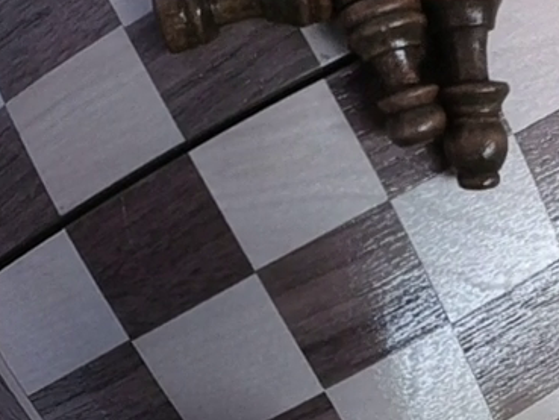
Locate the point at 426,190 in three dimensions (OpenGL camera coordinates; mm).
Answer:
(30, 4, -106)

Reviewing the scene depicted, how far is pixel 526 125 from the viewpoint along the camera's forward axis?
105mm

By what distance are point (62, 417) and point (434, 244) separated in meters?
0.091

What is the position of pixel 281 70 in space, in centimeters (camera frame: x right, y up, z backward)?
(0.0, 2.8, -10.4)

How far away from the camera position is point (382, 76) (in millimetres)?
93

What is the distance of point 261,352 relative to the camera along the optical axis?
4.28 inches

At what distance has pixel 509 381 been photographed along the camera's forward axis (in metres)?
0.110

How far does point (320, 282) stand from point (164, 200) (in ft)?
0.117

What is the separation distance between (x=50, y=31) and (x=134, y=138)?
3.1 centimetres

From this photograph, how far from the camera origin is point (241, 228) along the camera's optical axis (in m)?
0.107

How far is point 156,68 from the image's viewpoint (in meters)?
0.104

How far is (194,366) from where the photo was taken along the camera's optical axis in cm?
10.9

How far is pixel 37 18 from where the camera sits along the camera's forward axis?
4.07 inches

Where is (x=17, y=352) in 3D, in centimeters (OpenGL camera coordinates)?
(-6.0, -3.1, -10.8)

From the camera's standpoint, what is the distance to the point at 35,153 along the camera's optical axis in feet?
0.345

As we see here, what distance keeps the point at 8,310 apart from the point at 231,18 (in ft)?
0.255

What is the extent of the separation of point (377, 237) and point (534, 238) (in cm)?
3.5

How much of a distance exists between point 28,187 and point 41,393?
47 millimetres
